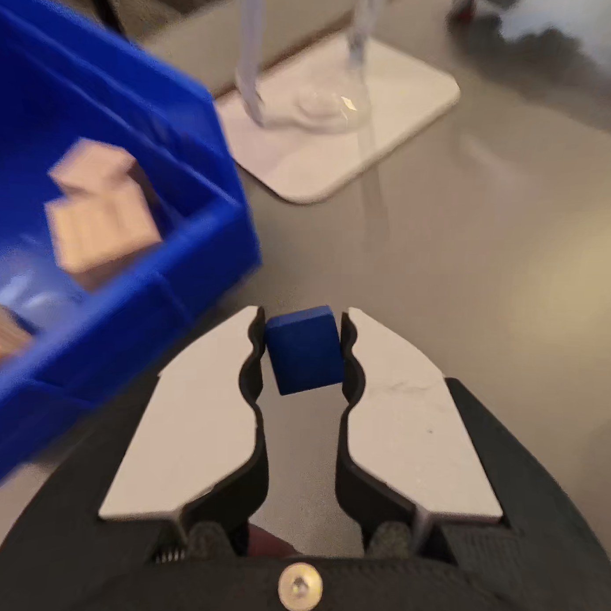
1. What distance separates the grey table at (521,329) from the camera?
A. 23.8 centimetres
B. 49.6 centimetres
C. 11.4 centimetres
A
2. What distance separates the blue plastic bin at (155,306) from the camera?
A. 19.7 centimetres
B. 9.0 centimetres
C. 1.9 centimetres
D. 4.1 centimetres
A
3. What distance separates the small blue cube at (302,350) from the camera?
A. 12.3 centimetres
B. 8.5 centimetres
A
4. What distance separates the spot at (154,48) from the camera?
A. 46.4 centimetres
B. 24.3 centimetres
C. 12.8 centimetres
A
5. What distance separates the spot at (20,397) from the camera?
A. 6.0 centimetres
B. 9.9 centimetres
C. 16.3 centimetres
C
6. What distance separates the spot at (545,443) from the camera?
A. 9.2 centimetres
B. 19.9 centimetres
B
